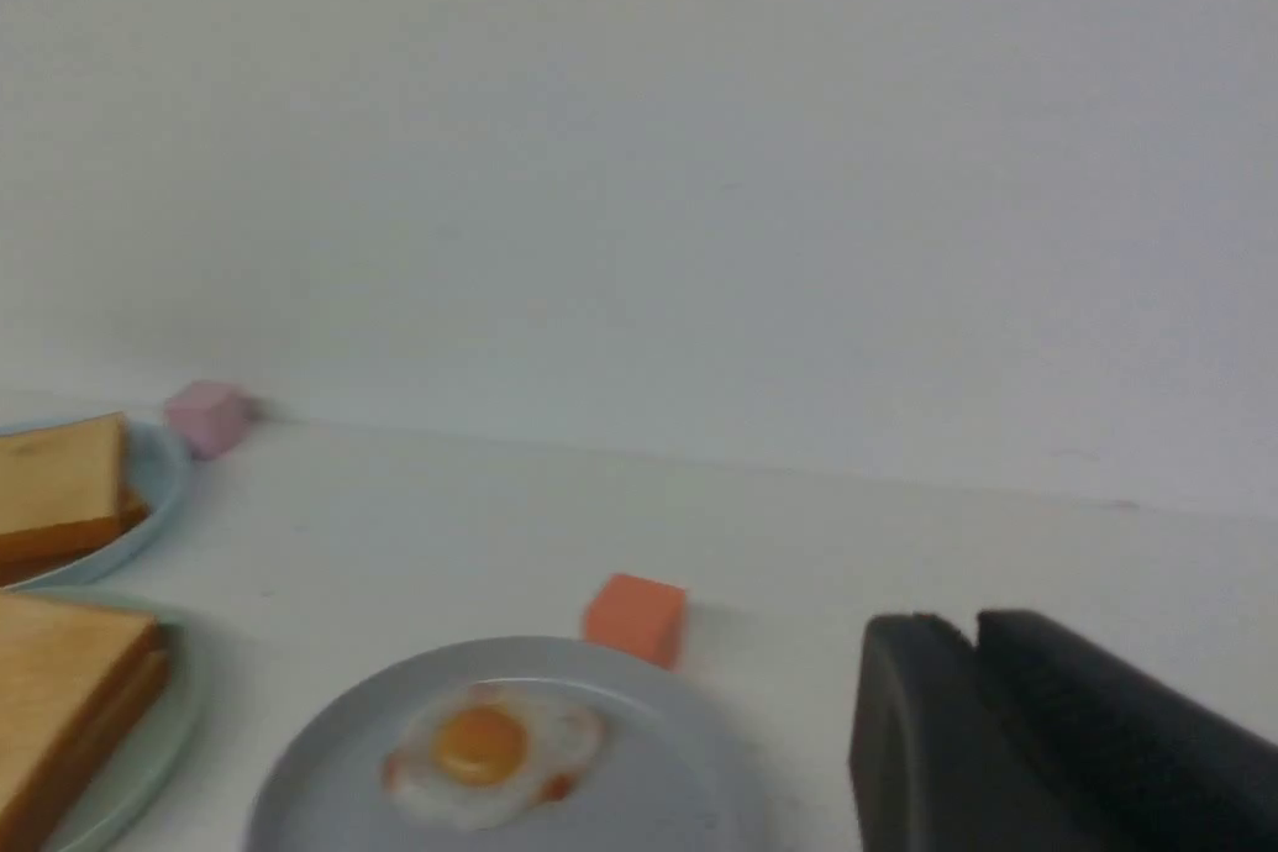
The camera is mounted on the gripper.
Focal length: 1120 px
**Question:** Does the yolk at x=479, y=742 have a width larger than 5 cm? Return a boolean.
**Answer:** false

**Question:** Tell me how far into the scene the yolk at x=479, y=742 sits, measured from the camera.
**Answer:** 0.451 m

